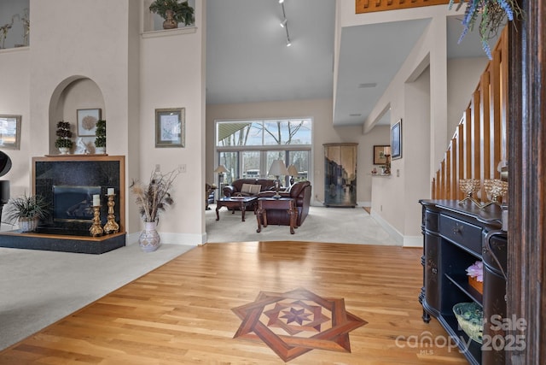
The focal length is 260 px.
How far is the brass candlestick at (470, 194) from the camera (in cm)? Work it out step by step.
Opposite edges: (476, 179), (476, 206)
Physical size ≈ 17.2 cm
Size in pixels = 206 - 179 = 27 px
Depth = focal length × physical size / size in pixels = 260 × 17.2 / 27 = 165.6 cm
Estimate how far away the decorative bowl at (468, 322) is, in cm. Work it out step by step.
Opposite edges: (474, 302), (474, 341)
Physical size ≈ 20.8 cm
Size in pixels = 341 - 302 = 39 px
Depth = focal length × physical size / size in pixels = 260 × 20.8 / 39 = 138.7 cm
